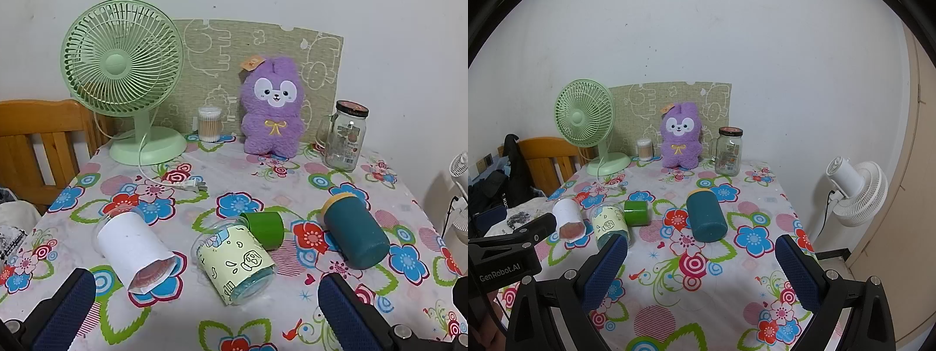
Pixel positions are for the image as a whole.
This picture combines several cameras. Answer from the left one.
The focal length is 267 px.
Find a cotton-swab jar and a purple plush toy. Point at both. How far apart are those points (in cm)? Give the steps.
Cotton-swab jar: pixel (209, 124), depth ~ 60.2 cm
Purple plush toy: pixel (275, 109), depth ~ 51.8 cm
Difference across the image ~ 13.4 cm
Depth difference = 60.2 - 51.8 = 8.4 cm
Total distance = sqrt(difference across the image**2 + depth difference**2) = sqrt(13.4**2 + 8.4**2) = 15.8 cm
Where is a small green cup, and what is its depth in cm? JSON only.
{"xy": [264, 228], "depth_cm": 31.9}
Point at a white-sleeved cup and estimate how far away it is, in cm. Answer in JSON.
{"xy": [134, 245], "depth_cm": 26.9}
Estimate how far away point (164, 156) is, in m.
0.546
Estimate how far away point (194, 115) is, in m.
0.645
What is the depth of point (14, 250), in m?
0.461
